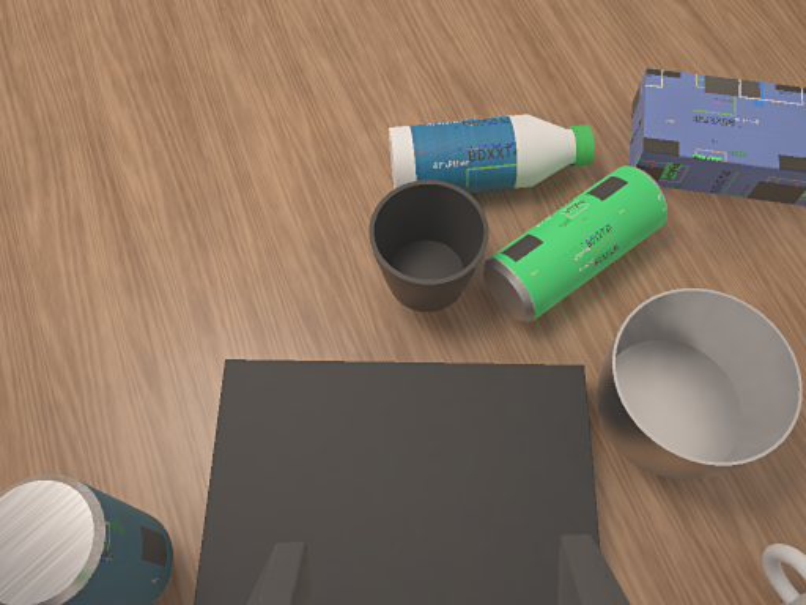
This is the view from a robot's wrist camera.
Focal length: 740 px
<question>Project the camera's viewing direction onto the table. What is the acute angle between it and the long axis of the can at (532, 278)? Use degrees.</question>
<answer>54°</answer>
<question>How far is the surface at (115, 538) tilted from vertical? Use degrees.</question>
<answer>0°</answer>
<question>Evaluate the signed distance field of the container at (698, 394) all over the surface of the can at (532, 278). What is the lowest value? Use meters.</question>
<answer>0.045 metres</answer>
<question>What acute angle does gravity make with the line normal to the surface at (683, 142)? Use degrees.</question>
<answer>0°</answer>
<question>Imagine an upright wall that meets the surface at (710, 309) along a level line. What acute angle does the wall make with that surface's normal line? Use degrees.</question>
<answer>88°</answer>
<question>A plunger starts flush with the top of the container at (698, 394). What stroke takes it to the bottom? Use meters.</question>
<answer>0.068 metres</answer>
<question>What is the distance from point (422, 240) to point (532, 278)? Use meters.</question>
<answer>0.101 metres</answer>
